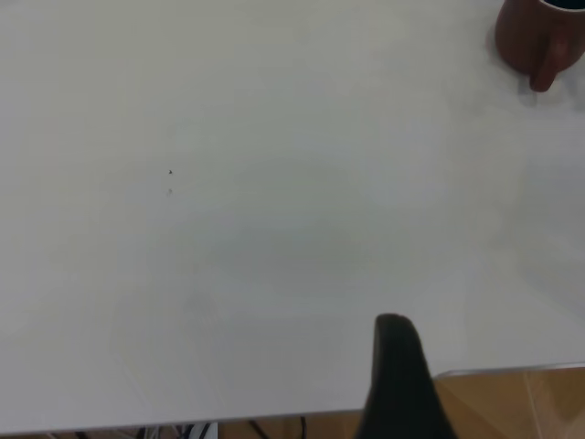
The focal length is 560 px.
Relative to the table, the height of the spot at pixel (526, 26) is 0.057 m.
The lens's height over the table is 0.482 m.
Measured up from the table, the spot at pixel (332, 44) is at 0.000 m.
